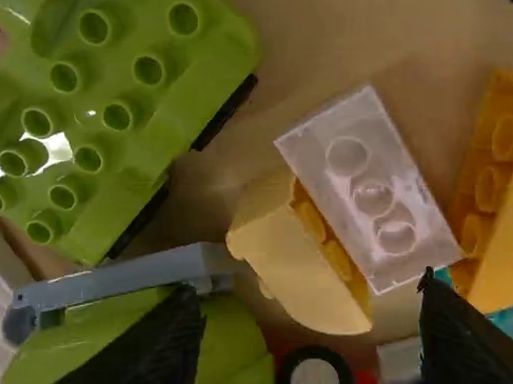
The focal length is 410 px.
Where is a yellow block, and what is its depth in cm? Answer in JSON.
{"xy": [280, 233], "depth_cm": 11.0}
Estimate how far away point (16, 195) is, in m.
0.120
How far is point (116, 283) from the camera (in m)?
0.121
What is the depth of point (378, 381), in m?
0.155
